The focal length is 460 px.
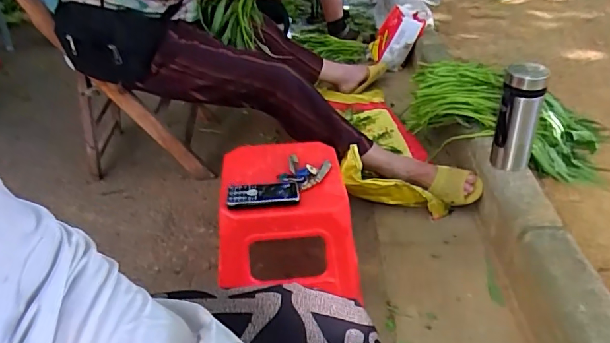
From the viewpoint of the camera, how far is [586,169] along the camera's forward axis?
1.096m

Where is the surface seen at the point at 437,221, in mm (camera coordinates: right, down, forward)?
(317, 119, 1098)

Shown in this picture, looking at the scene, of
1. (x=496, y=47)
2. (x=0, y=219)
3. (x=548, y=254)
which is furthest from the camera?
(x=496, y=47)

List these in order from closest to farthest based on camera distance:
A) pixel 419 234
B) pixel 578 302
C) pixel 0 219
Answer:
pixel 0 219 → pixel 578 302 → pixel 419 234

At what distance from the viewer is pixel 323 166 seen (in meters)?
0.834

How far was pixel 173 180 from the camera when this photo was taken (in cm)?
126.0

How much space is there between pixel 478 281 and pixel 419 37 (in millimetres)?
1050

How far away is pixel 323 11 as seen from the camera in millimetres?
1990

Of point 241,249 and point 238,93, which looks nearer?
point 241,249

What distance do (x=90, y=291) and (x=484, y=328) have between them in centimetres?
74.9

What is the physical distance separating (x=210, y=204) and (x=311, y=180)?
430mm

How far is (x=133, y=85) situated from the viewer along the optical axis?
102.0cm

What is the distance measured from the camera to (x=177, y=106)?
1444mm

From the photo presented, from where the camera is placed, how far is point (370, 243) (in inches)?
41.23

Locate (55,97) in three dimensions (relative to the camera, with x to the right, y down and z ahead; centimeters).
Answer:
(-102.0, -30.3, 187.5)

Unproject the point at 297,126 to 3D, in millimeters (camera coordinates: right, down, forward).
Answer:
(-17, -102, 1038)

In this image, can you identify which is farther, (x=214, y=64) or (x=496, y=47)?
(x=496, y=47)

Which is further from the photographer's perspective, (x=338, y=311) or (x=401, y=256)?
(x=401, y=256)

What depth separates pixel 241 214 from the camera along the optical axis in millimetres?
775

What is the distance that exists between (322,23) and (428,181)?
1.214 metres

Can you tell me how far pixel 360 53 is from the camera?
1807mm

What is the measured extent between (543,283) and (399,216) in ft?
1.275

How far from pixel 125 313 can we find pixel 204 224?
82.1 cm
